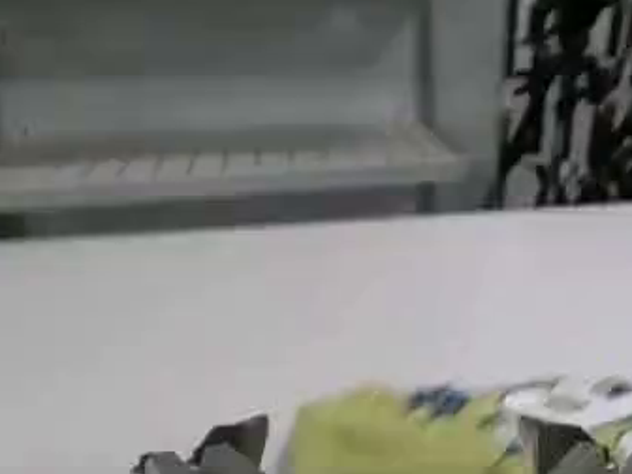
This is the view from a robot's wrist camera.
Operator: Compute the depth of point (377, 74) in camera coordinates.
Robot: Around 1.37m.
Operator: So how far away from us is point (616, 441) in this picture?
Robot: Around 0.28m.
Operator: Can you tell me which is farther away, point (198, 19) or point (450, 371)?
Robot: Point (198, 19).
